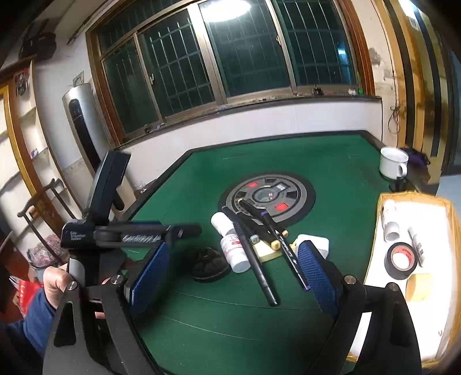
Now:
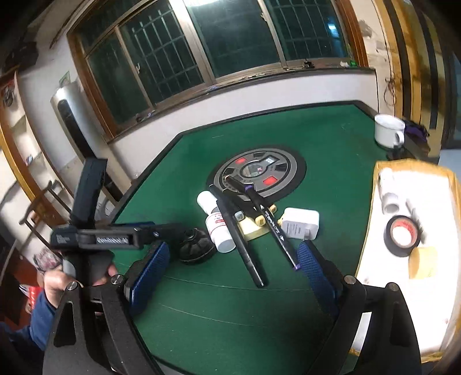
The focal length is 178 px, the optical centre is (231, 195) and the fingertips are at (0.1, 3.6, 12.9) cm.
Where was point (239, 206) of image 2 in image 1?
[254, 230]
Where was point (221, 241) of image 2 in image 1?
[236, 262]
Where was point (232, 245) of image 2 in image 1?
[247, 266]
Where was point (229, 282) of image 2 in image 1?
[242, 300]
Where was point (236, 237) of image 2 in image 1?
[252, 257]
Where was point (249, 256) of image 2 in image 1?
[263, 276]
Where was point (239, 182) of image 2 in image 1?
[252, 206]
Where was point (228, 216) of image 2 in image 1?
[244, 238]
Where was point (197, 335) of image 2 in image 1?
[209, 349]
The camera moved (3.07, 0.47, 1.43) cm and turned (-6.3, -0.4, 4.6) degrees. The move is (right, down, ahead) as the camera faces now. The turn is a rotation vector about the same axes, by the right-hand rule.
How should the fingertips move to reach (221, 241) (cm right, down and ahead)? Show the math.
Match in image 1: (236, 262)
Lens distortion: too large to triangulate
Estimated depth ≈ 22.8 cm
Right of the camera ≈ -1.3 cm
Down from the camera ≈ 6.1 cm
Offset = (right, down, depth) - fingertips = (-1.3, 6.1, 22.8) - (0.1, 3.6, 12.9) = (-1.4, 2.5, 9.9) cm
If I closed now, would that point be between the fingertips? no
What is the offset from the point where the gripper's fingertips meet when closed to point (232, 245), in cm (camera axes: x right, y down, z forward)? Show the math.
Match in image 1: (247, 266)
Lens distortion: too large to triangulate
Estimated depth ≈ 23.7 cm
Right of the camera ≈ 0.2 cm
Down from the camera ≈ 6.9 cm
Offset = (right, down, depth) - fingertips = (0.2, 6.9, 23.7) - (0.1, 3.6, 12.9) = (0.1, 3.3, 10.8) cm
If I closed now, would that point be between the fingertips? no
